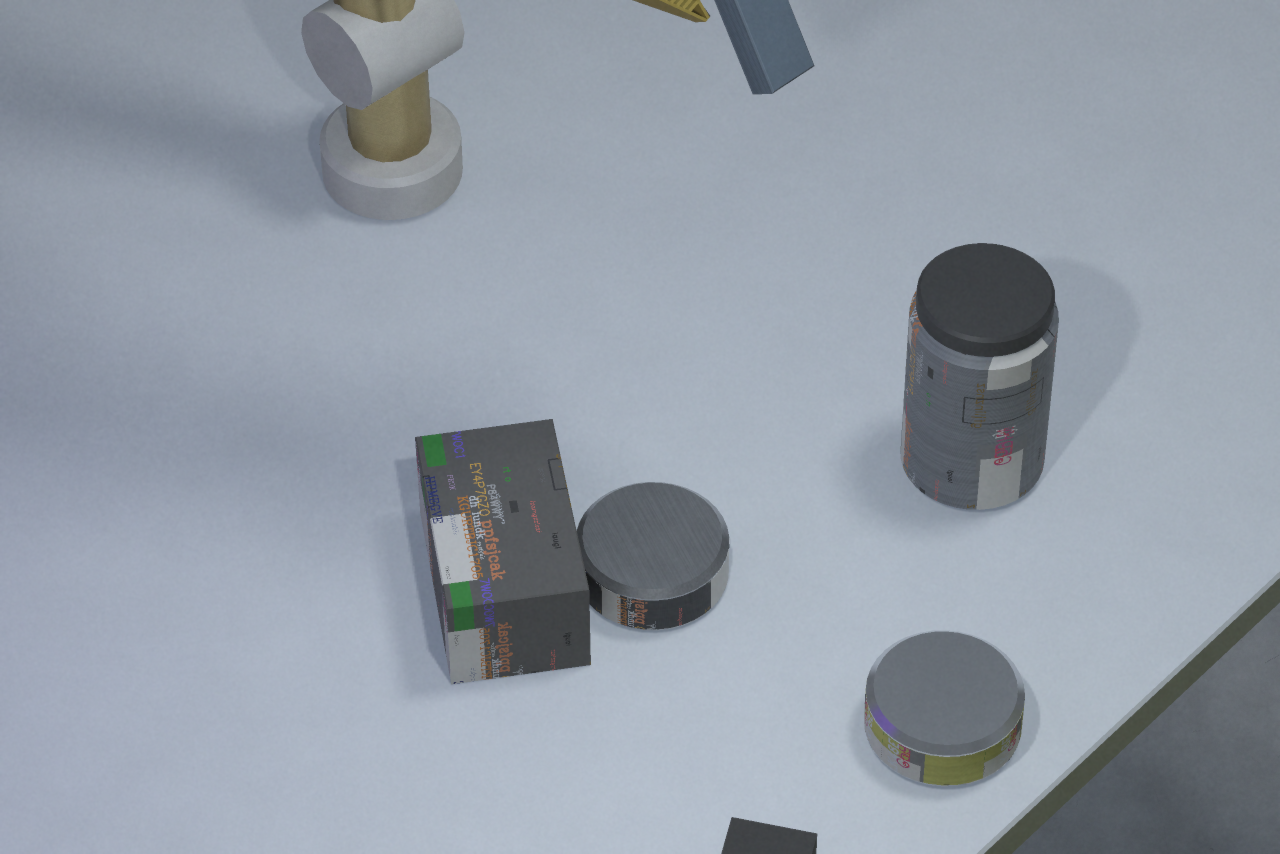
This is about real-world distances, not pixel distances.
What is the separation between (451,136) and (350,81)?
9.7 cm

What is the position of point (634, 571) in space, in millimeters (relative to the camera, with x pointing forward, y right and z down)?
(2248, -3, 79)

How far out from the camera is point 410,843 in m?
2.17

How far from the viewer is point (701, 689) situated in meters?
2.24

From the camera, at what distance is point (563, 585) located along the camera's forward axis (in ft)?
7.22

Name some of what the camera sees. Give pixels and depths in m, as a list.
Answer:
- can (654,555): 2.255 m

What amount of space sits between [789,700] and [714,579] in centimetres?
7.9

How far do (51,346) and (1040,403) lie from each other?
58.4 cm

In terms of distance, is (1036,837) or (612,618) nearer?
(612,618)

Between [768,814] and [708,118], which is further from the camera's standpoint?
[708,118]

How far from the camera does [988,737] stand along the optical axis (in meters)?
2.17

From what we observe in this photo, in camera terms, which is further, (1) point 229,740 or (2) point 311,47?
(2) point 311,47

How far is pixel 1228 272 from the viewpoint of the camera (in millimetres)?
2445

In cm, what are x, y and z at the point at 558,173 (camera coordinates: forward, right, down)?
(250.4, -5.0, -15.4)

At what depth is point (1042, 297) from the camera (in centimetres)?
223.6

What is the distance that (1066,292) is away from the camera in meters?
2.44

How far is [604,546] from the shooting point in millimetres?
2260

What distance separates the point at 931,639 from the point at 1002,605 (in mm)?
76
